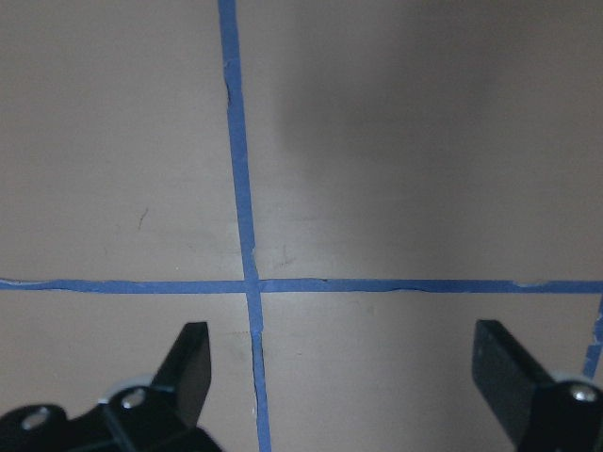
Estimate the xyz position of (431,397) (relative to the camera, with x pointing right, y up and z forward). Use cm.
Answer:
(9.3, -13.1, 33.3)

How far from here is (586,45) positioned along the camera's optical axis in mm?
240

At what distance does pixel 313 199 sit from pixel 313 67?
0.261 feet

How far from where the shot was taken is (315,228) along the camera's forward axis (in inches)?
11.38

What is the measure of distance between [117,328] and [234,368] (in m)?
0.09

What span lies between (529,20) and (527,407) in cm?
21.3

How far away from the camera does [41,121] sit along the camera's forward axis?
10.79 inches

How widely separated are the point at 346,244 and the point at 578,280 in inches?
6.15

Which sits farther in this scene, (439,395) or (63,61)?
(439,395)

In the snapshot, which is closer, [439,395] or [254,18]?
[254,18]

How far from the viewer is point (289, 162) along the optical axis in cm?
27.4

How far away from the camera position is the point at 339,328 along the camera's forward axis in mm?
316

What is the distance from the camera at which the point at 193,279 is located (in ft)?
1.01

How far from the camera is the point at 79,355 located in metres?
0.34

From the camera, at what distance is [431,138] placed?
10.38 inches

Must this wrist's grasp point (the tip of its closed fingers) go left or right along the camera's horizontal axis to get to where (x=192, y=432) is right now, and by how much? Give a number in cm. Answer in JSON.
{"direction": "left", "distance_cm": 3.3}

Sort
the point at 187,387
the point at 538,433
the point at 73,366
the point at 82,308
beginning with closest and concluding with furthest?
the point at 538,433 → the point at 187,387 → the point at 82,308 → the point at 73,366

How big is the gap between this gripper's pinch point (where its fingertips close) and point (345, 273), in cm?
14.1

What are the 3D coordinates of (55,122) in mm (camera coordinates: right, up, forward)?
(-158, 63, 274)

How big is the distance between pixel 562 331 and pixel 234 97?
27.1cm

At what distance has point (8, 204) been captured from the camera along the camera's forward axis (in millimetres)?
296

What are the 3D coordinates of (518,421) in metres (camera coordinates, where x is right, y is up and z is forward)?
(0.054, -0.051, 0.113)

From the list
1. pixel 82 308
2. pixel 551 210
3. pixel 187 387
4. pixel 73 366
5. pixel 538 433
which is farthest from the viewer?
pixel 73 366

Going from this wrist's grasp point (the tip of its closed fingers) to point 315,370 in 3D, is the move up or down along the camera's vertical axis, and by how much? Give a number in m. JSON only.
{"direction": "down", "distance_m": 0.071}

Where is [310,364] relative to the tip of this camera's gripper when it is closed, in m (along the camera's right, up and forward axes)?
(-0.011, -0.066, 0.170)

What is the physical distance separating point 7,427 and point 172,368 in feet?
0.12
